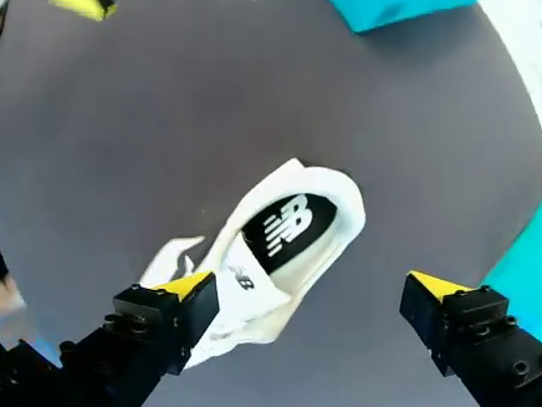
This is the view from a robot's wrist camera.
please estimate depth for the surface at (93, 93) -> Roughly 25.1 centimeters
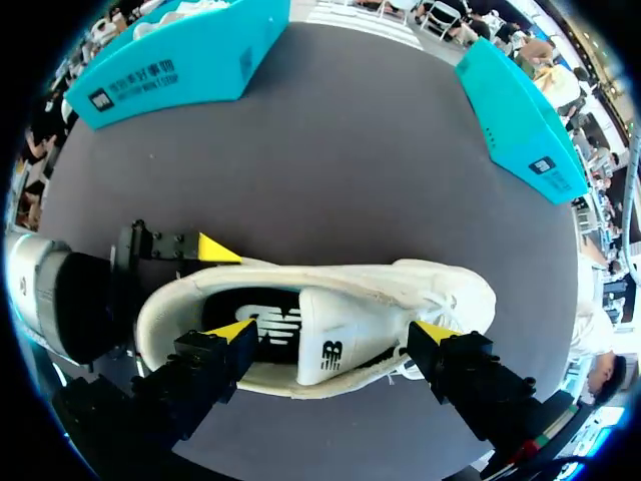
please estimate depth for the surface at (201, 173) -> Roughly 18.5 centimeters
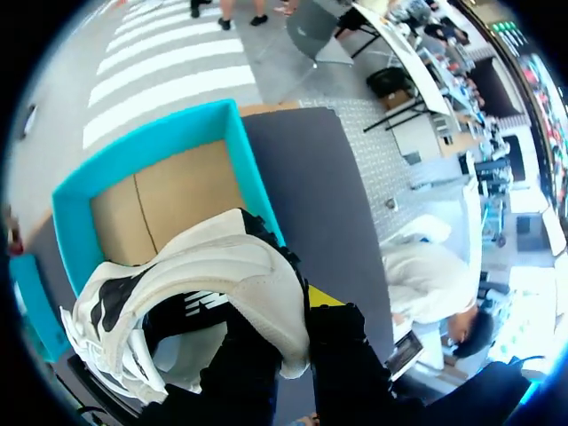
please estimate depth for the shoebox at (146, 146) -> Roughly 21.4 centimeters
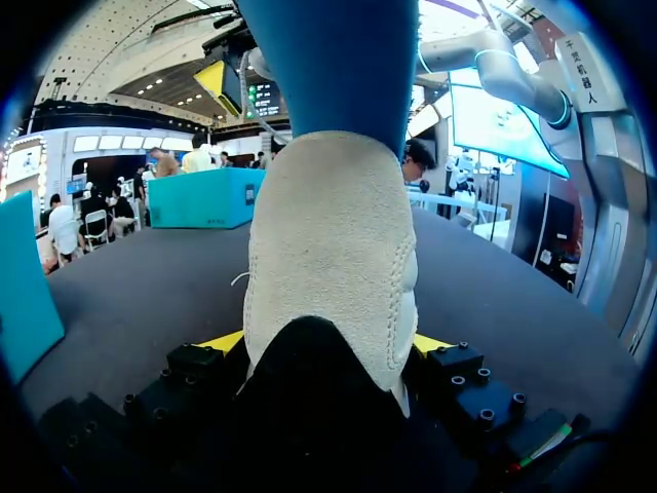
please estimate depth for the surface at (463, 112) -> Roughly 100.0 centimeters
